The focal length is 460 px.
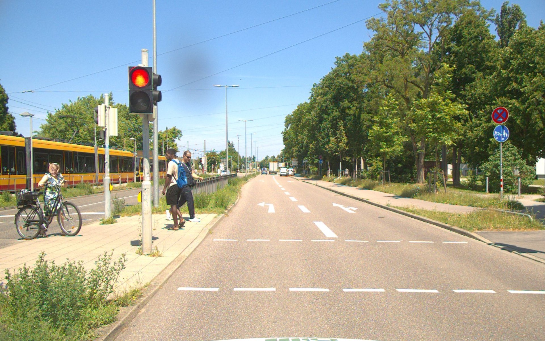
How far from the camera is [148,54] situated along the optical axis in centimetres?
776

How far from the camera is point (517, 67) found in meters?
29.4

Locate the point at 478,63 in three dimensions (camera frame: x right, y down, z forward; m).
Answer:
(16.34, -8.02, 37.10)

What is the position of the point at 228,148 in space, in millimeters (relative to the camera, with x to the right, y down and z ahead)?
(-4433, -1691, 41691)

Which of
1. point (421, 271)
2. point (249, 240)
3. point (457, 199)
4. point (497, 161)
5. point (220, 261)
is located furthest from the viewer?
point (497, 161)

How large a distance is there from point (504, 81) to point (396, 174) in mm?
13024

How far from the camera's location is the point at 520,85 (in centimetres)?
2877

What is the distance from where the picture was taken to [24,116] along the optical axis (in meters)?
23.0

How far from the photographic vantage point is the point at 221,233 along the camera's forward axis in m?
10.8

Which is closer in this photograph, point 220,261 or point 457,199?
point 220,261

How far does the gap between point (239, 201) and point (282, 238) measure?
11993 mm

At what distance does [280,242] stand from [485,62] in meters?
32.7

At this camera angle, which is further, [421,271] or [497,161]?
[497,161]

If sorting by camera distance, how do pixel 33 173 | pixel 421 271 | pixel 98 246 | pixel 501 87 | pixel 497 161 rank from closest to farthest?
pixel 421 271
pixel 98 246
pixel 497 161
pixel 33 173
pixel 501 87

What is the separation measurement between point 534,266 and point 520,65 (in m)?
26.1

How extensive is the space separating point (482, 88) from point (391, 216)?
23.2m

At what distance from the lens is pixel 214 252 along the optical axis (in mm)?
8327

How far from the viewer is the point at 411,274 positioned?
6640 mm

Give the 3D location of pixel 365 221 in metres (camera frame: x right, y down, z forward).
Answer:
(2.58, 1.50, 13.33)

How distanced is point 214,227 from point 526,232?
7.31 m

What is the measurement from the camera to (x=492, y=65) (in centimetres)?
3715

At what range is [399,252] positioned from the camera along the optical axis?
842 centimetres

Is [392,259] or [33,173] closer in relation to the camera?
[392,259]
